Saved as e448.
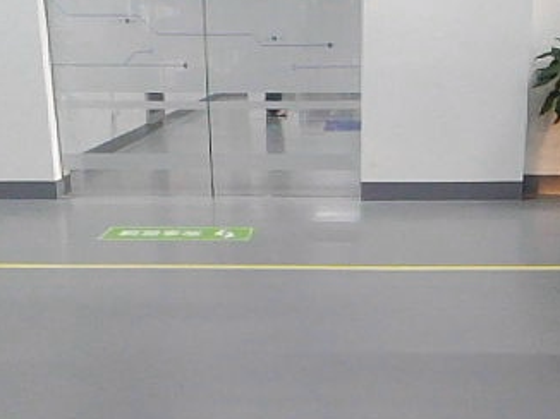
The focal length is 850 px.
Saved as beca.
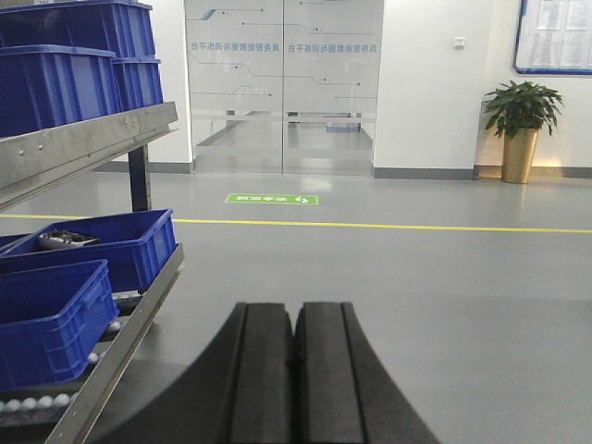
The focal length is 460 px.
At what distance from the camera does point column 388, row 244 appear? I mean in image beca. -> Its depth is about 8.9ft.
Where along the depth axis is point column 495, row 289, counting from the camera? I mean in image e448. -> That's 10.4ft.
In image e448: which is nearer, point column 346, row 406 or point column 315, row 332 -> Point column 346, row 406 is closer.
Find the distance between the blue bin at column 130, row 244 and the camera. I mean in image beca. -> Its depth is about 4.4ft.
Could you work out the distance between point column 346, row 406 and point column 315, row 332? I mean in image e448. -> Somewhere around 1.9ft.
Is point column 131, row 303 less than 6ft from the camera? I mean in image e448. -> No.
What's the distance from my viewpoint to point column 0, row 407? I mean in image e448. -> Roughly 7.5ft.
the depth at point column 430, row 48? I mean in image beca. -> That's 13.4ft.
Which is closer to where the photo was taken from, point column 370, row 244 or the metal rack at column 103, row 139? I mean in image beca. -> The metal rack at column 103, row 139 sits closer.
